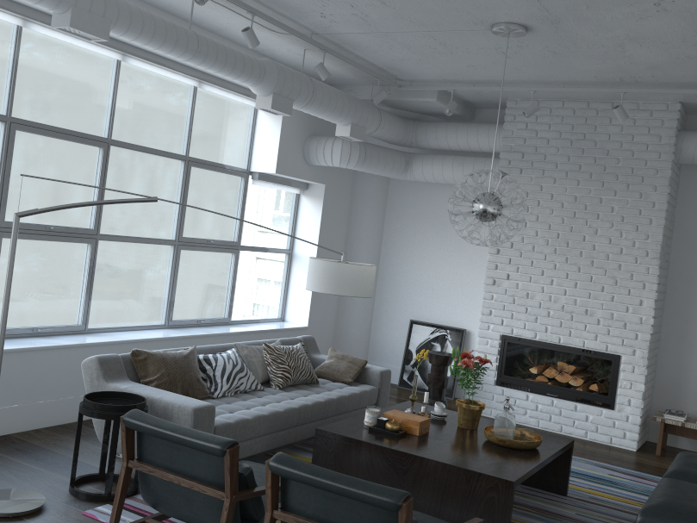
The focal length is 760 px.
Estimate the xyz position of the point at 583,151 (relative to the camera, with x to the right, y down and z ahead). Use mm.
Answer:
(2271, -1064, 7279)

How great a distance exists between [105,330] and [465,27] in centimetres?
376

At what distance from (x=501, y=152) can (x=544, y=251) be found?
3.61 ft

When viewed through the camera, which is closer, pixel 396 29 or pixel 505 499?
pixel 505 499

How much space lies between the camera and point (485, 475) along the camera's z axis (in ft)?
14.1

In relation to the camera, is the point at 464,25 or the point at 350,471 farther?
the point at 464,25

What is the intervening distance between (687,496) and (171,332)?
14.5ft

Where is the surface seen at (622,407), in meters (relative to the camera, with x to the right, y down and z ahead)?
(2.53, 1.35, 7.03)

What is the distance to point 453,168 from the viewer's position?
8.07 m

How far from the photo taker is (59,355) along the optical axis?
5.64 meters

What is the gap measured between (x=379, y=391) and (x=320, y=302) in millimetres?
2279

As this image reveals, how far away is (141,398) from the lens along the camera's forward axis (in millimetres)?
4596

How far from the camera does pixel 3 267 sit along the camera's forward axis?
19786mm

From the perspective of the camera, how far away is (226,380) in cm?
547

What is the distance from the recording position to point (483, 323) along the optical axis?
774cm

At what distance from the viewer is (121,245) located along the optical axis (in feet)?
77.2

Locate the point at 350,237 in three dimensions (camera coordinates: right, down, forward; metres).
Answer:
(0.02, -0.28, 8.90)

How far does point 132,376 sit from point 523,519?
2.66 metres

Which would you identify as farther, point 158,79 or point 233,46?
point 158,79

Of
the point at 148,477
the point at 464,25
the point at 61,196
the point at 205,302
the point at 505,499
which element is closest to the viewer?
the point at 148,477

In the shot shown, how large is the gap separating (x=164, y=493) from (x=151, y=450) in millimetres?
208

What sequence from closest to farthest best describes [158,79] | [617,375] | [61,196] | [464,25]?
[464,25] → [617,375] → [61,196] → [158,79]

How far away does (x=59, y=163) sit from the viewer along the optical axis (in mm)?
21642
